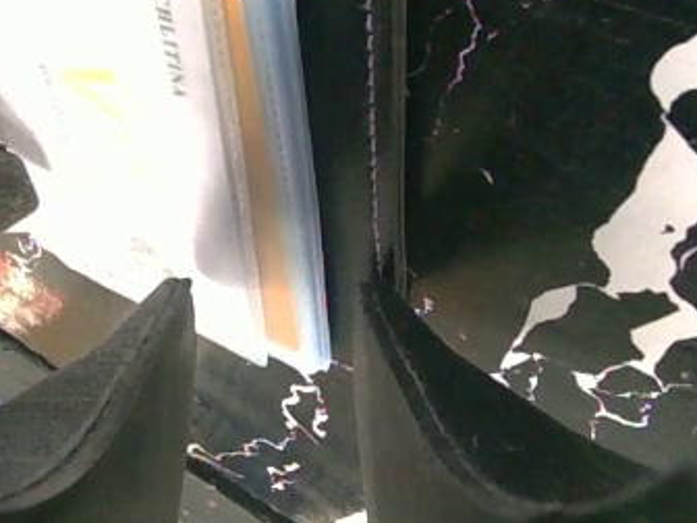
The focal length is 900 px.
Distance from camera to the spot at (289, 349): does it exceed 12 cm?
Yes
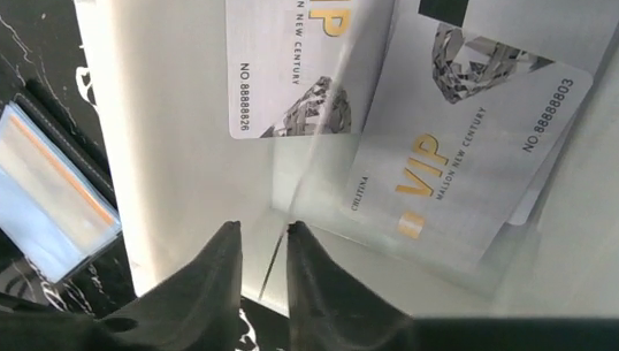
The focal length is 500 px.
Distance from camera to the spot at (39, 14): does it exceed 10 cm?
Yes
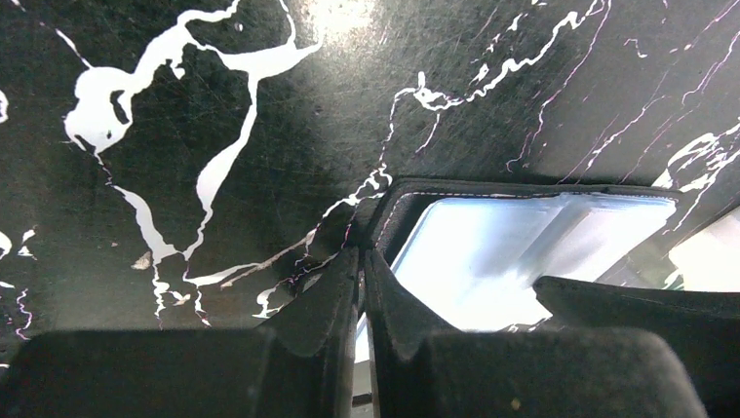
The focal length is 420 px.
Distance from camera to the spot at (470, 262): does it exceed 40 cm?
No
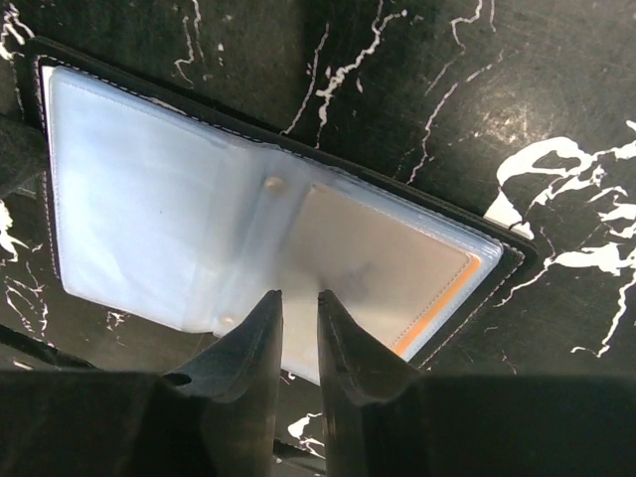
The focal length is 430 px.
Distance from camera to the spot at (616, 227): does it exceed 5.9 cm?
Yes
